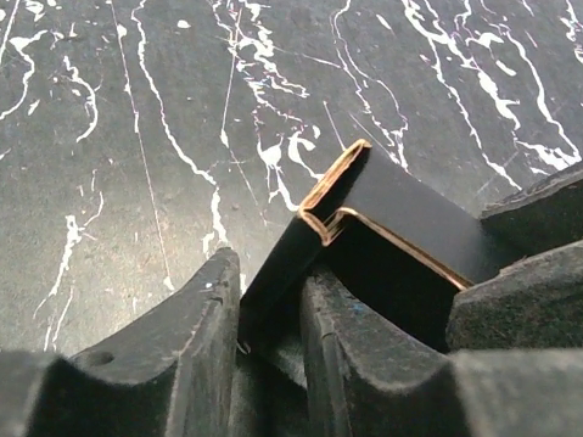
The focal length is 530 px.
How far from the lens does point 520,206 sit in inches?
4.48

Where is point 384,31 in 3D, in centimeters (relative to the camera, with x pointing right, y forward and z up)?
(4.6, 26.1, 9.4)

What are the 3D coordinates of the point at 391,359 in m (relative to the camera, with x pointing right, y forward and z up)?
(0.014, 0.077, -0.020)

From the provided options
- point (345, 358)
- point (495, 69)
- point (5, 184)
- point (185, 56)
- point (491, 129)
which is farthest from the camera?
point (495, 69)

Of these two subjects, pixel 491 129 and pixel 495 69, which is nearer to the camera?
pixel 491 129

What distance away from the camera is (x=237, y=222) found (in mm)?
190

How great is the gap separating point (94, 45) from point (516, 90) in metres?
0.203

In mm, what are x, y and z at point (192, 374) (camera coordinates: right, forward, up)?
(-15, 79, -23)

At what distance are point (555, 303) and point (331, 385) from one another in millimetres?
39

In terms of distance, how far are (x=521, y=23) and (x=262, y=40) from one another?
6.29 inches

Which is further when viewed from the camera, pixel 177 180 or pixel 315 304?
pixel 177 180

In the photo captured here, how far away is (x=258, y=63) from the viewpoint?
227mm

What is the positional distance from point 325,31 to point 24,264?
168 mm

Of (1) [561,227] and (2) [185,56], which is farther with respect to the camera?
(2) [185,56]

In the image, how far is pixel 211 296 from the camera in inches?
4.30

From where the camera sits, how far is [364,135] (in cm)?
22.5

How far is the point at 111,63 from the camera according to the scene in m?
0.205

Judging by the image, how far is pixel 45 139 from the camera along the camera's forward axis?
0.600 ft

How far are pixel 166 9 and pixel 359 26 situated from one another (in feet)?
0.308

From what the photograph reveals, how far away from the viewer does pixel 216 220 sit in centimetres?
18.8

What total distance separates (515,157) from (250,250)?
0.138m

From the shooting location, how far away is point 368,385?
6.0 cm

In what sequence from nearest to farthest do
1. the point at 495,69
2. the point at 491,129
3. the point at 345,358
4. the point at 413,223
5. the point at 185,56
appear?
the point at 345,358 < the point at 413,223 < the point at 185,56 < the point at 491,129 < the point at 495,69
